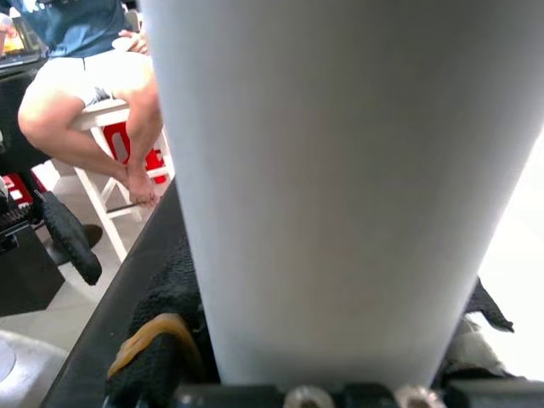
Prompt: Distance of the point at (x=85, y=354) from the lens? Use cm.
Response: 21.3 centimeters

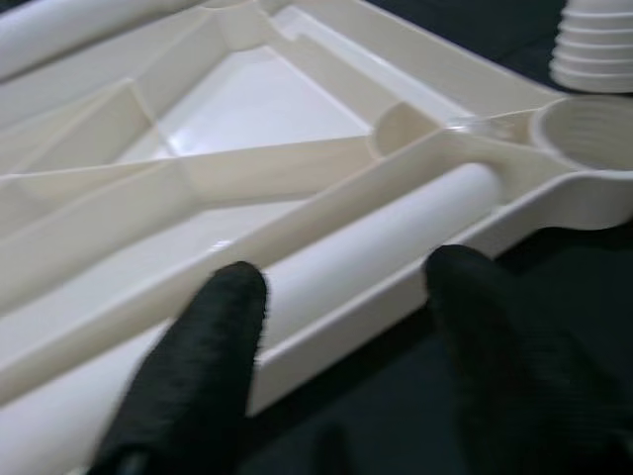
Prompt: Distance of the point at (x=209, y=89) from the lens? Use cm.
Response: 28.7 centimeters

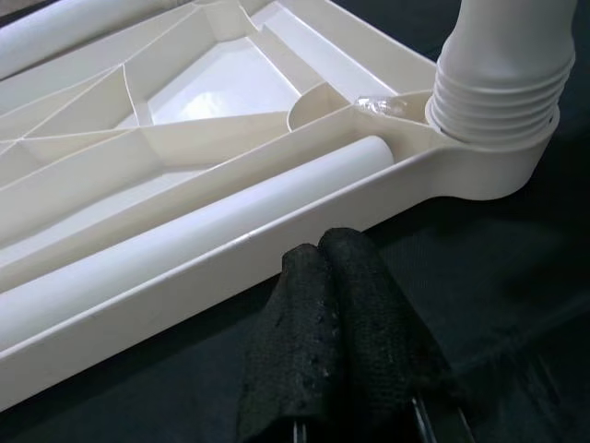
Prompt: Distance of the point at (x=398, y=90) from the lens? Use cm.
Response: 22.9 centimeters

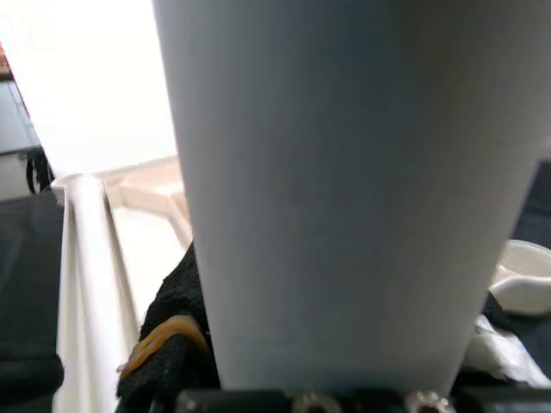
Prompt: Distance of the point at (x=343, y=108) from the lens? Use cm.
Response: 4.2 centimeters

